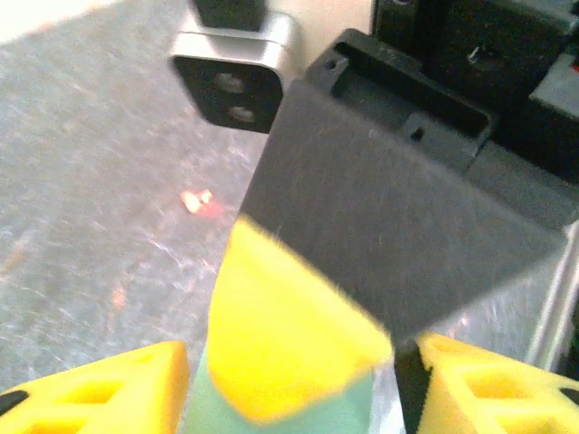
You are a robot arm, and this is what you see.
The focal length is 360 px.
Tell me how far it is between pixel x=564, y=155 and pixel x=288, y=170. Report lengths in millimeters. 52 mm
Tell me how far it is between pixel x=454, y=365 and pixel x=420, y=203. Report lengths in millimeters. 35 mm
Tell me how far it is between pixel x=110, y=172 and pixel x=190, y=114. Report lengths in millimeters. 123 mm
